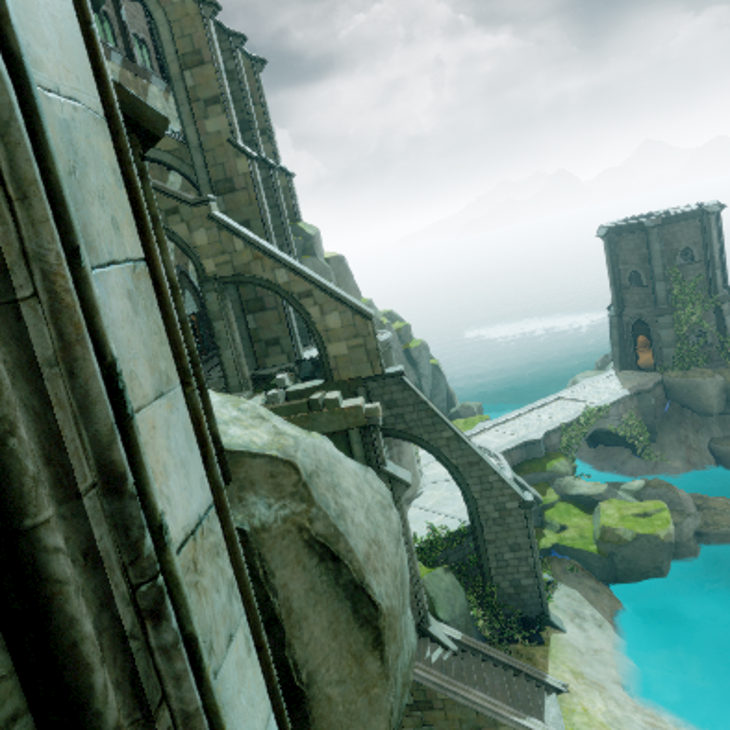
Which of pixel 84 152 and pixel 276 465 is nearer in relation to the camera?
pixel 84 152

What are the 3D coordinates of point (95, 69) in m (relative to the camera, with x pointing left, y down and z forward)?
(0.94, -1.02, 1.96)

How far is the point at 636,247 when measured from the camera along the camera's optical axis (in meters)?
39.9

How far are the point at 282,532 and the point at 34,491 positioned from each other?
1.82 m

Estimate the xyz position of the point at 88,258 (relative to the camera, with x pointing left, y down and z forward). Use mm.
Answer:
(808, -309, 1643)

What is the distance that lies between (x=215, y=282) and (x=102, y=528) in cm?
2146

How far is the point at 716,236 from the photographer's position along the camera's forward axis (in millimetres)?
38754

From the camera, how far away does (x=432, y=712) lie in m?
18.5

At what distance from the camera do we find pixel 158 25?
24.2 m

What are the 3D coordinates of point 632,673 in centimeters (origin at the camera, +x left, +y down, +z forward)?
(-982, 1150, 2336)

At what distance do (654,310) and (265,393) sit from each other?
91.2 ft

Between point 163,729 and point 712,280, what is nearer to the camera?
point 163,729

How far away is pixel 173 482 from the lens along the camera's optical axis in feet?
6.48

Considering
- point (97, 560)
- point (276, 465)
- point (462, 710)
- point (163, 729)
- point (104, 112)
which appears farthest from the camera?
point (462, 710)

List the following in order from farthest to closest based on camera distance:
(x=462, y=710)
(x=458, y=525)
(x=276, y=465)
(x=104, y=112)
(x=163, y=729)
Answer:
(x=458, y=525)
(x=462, y=710)
(x=276, y=465)
(x=104, y=112)
(x=163, y=729)

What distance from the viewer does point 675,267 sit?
38.9 m

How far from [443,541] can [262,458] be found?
75.2ft

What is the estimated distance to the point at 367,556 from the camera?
3460mm

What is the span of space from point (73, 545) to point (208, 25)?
90.7 feet

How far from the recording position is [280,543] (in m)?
3.08

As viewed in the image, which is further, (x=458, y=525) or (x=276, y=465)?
(x=458, y=525)

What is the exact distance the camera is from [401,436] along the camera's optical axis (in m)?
23.2

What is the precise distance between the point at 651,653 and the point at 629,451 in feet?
55.1
